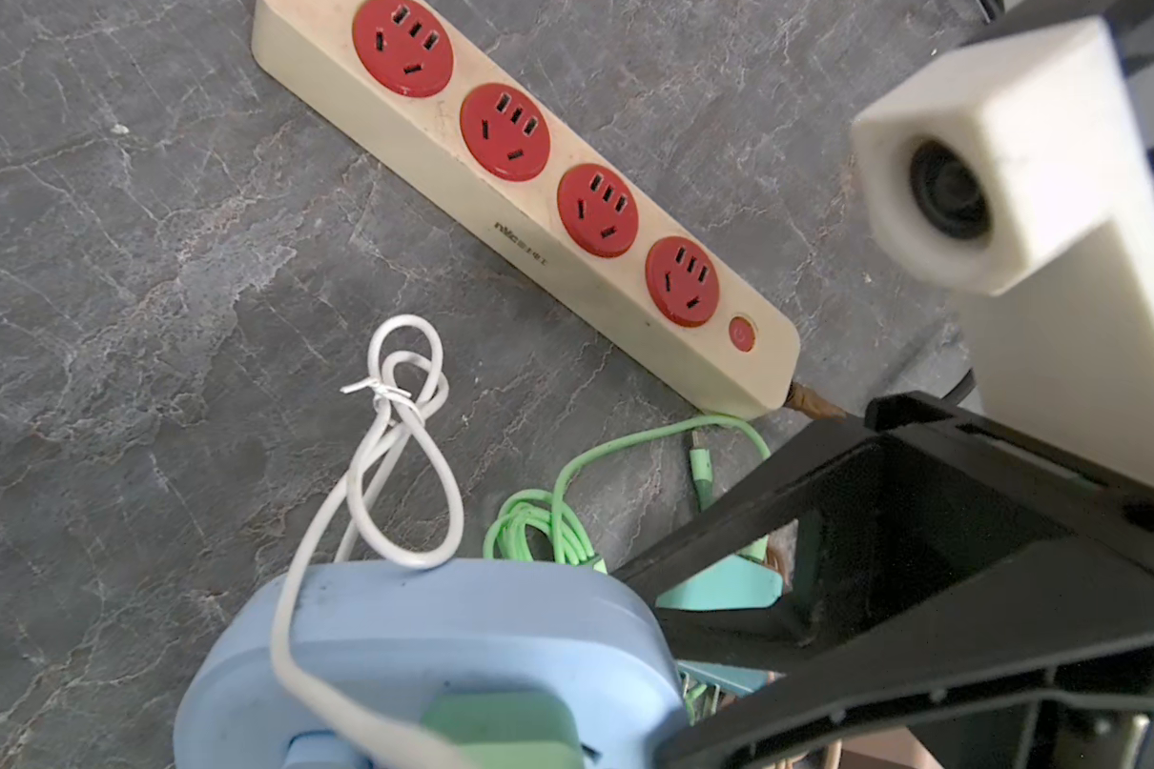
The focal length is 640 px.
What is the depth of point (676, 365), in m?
0.271
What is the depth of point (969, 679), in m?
0.099
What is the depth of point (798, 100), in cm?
36.7
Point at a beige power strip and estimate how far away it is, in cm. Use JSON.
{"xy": [350, 39], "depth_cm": 22.1}
